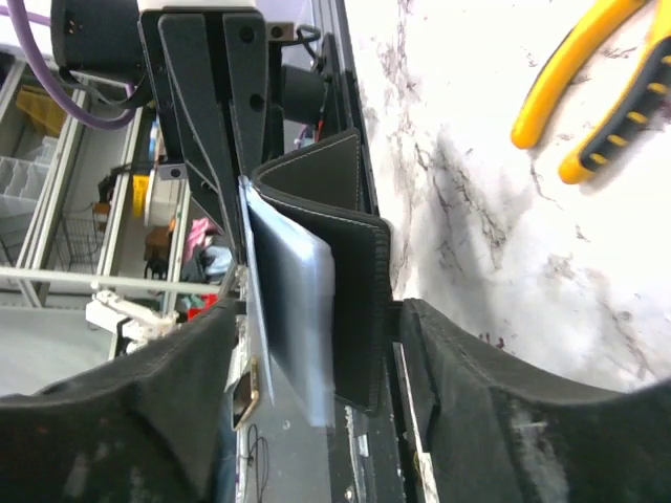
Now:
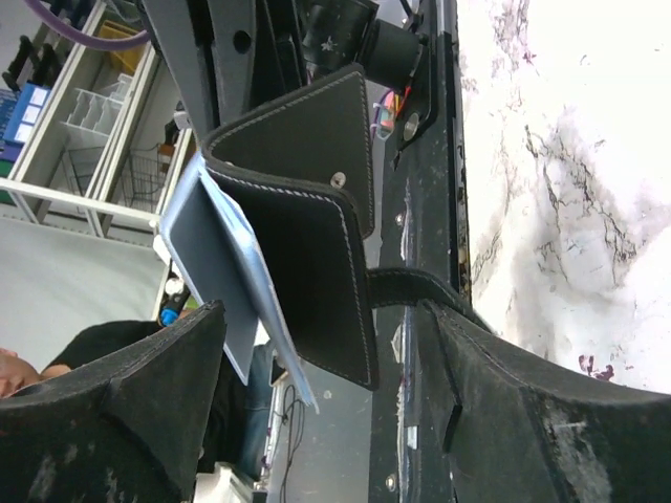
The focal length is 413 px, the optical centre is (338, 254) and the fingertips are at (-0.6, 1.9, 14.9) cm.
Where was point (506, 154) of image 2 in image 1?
[405, 170]
